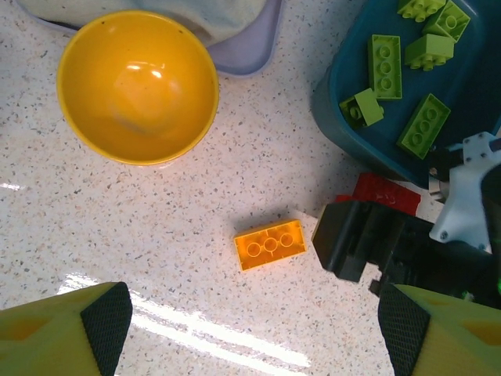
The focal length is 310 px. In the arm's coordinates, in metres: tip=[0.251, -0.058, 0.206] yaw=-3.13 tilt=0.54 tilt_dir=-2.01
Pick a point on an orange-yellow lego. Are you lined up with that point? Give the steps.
Orange-yellow lego: at (269, 244)
Spot straight below the gripper: (202, 225)
Gap right in the image ≈ 0.059 m
Gap up in the image ≈ -0.017 m
Image right, in the arm's axes = (cos(yaw), sin(yaw)) = (cos(-3.13), sin(-3.13)) = (-1.000, -0.012)
Image up, in the arm's axes = (-sin(yaw), cos(yaw)) = (0.012, -1.000)
Move = gap right * image right + gap up * image up = 0.059 * (-1.000, -0.012) + (-0.017) * (0.012, -1.000) = (-0.059, 0.016) m
Goal = tip + move = (0.251, -0.058) + (-0.059, 0.016) = (0.192, -0.042) m
Distance to move = sqrt((-0.059)^2 + 0.016^2) = 0.061 m
Lined up (within 0.02 m)? 0.061 >= 0.02, so no
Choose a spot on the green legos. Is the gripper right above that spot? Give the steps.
Green legos: at (385, 66)
Spot straight below the gripper: (202, 225)
Gap right in the image ≈ 0.182 m
Gap up in the image ≈ 0.160 m
Image right, in the arm's axes = (cos(yaw), sin(yaw)) = (cos(-3.13), sin(-3.13)) = (-1.000, -0.012)
Image up, in the arm's axes = (-sin(yaw), cos(yaw)) = (0.012, -1.000)
Move = gap right * image right + gap up * image up = 0.182 * (-1.000, -0.012) + 0.160 * (0.012, -1.000) = (-0.180, -0.162) m
Goal = tip + move = (0.251, -0.058) + (-0.180, -0.162) = (0.071, -0.220) m
Distance to move = sqrt((-0.180)^2 + (-0.162)^2) = 0.242 m
Lined up (within 0.02 m)? 0.242 >= 0.02, so no
